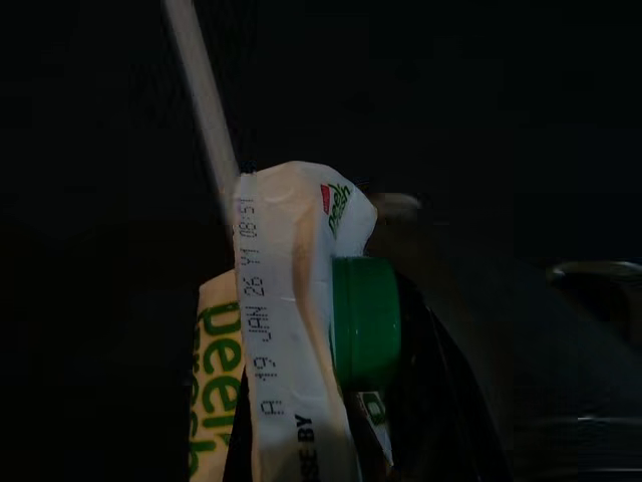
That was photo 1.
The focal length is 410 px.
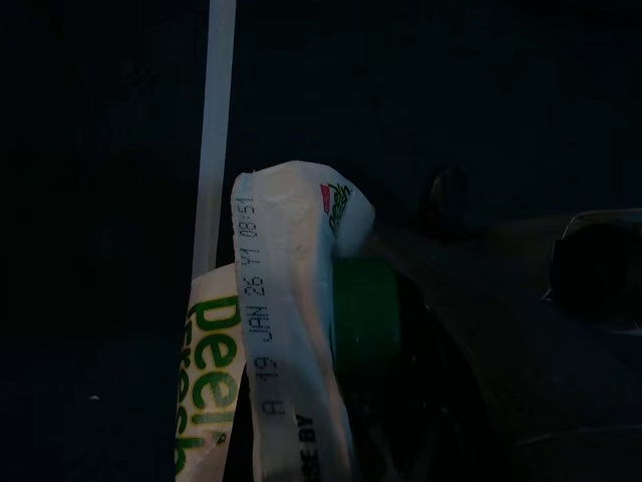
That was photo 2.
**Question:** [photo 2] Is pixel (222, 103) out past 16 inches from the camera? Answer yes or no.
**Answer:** yes

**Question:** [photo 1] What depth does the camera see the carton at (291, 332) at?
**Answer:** 2.9 inches

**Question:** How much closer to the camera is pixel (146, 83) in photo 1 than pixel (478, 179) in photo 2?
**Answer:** 5.0 inches

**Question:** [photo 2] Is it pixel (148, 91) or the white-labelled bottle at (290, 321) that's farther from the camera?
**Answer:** pixel (148, 91)

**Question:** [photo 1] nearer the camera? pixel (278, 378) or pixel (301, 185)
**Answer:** pixel (278, 378)

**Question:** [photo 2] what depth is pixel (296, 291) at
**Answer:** 2.8 inches

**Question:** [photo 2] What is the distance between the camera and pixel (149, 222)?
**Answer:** 21.2 inches

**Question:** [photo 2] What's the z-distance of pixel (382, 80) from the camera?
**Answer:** 23.1 inches

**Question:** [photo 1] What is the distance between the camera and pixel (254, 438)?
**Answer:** 2.5 inches

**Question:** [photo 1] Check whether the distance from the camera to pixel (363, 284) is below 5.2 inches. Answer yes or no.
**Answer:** yes

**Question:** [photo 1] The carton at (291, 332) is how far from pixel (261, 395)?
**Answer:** 0.5 inches

